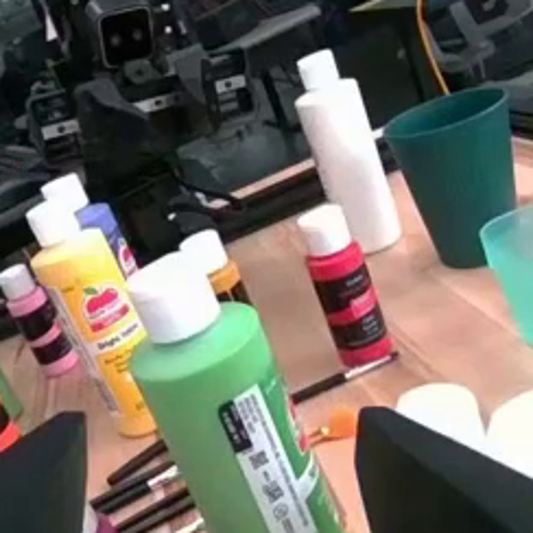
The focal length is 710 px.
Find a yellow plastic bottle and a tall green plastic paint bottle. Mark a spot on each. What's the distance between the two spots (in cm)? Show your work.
Yellow plastic bottle: pixel (90, 322), depth ≈ 44.0 cm
Tall green plastic paint bottle: pixel (250, 464), depth ≈ 24.3 cm
Gap in the image plane ≈ 8.9 cm
Depth gap = 44.0 - 24.3 = 19.7 cm
Total distance = √(gap in the image plane² + depth gap²) = √(8.9² + 19.7²) = 21.6 cm
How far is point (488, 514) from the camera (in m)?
0.071
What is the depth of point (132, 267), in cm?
48.8
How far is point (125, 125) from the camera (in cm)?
53.2
